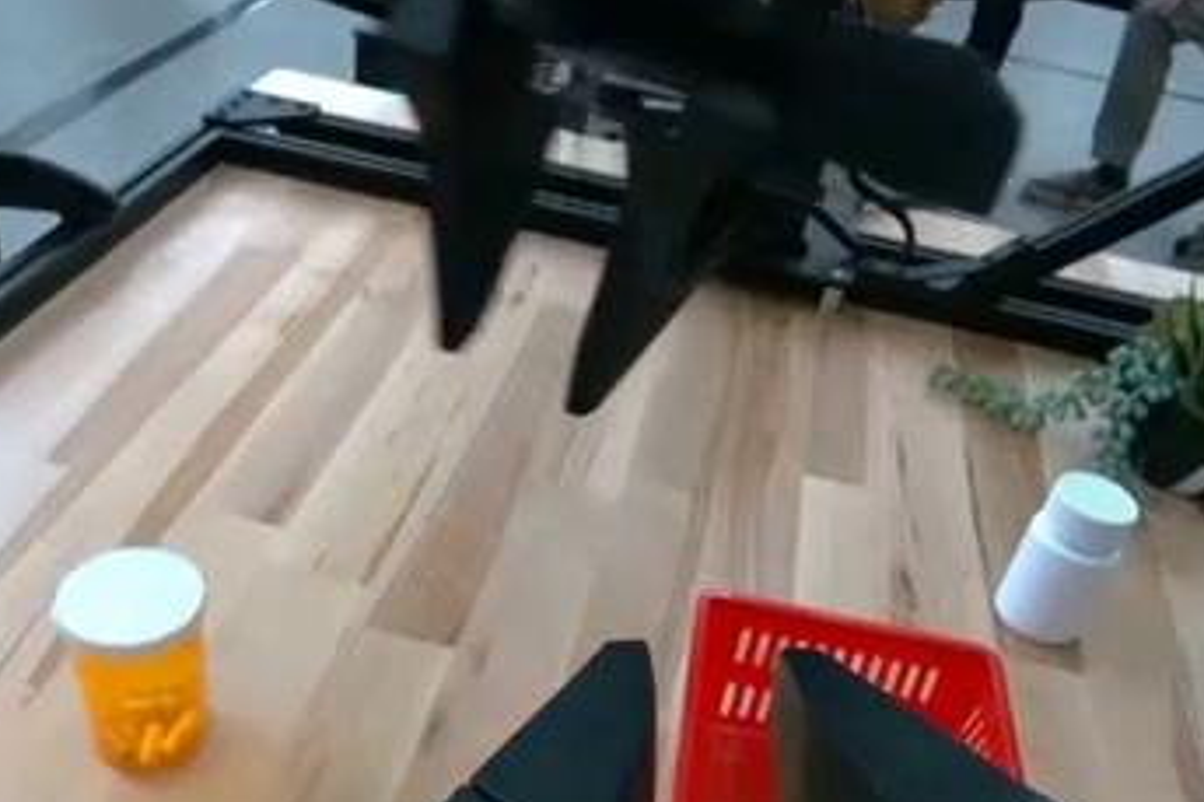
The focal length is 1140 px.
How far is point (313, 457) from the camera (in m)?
0.531
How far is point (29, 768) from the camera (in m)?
0.379
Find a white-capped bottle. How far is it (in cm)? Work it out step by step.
Pixel: (1072, 551)
Edges: (1025, 637), (1111, 480)
Span in the image = √((1111 − 1025)² + (637 − 480)²) = 179 px
Real span ≈ 7.9 cm
Distance = focal length × real span ÷ span in the image = 1140 × 7.9 ÷ 179 = 50.3 cm
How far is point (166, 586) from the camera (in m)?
0.362
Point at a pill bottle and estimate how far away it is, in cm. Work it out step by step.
Pixel: (131, 593)
Edges: (127, 548), (134, 768)
Span in the image = √((134 − 127)² + (768 − 548)²) = 220 px
Real span ≈ 7.5 cm
Distance = focal length × real span ÷ span in the image = 1140 × 7.5 ÷ 220 = 38.9 cm
